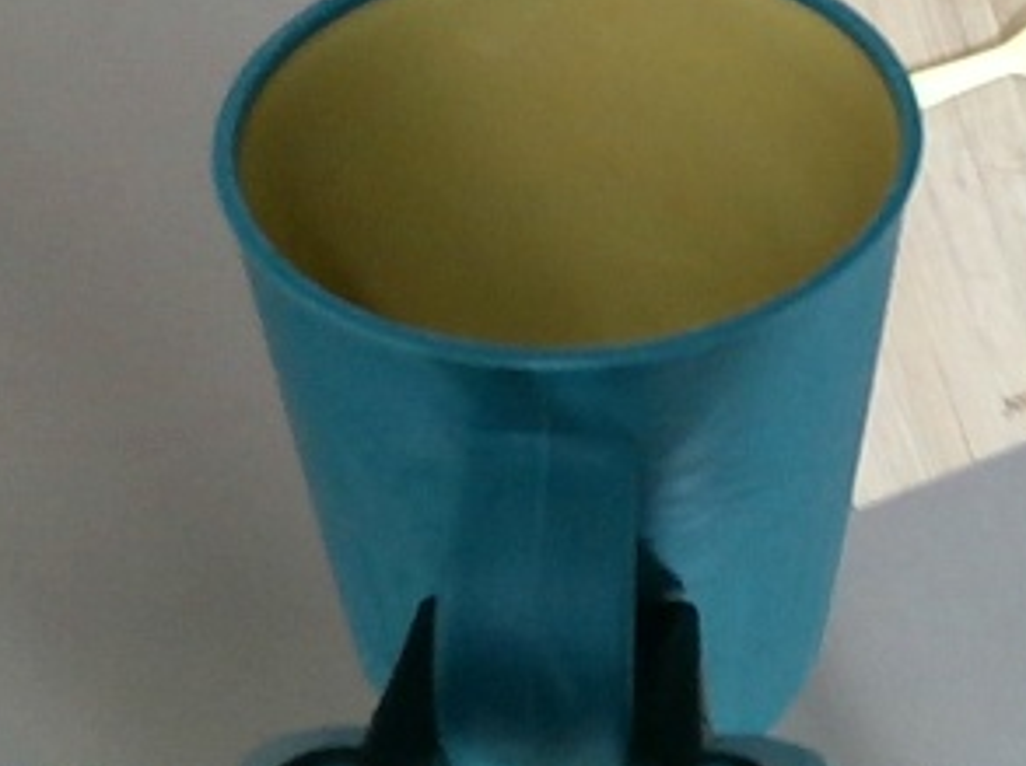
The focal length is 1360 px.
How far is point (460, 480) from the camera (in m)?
0.135
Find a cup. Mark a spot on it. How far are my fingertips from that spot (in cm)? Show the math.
Where the fingertips would meet: pixel (556, 730), depth ≈ 16.4 cm
Cup: pixel (565, 194), depth ≈ 19.7 cm
Ahead = object depth - fingertip depth = 19.7 - 16.4 = 3.3 cm
Right of the fingertips ≈ -0.1 cm
Down from the fingertips ≈ -6.6 cm
Straight-line distance = √(ahead² + right² + down²) = √(3.3² + (-0.1)² + (-6.6)²) = 7.4 cm
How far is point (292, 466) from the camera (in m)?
0.642
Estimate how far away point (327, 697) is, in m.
0.694
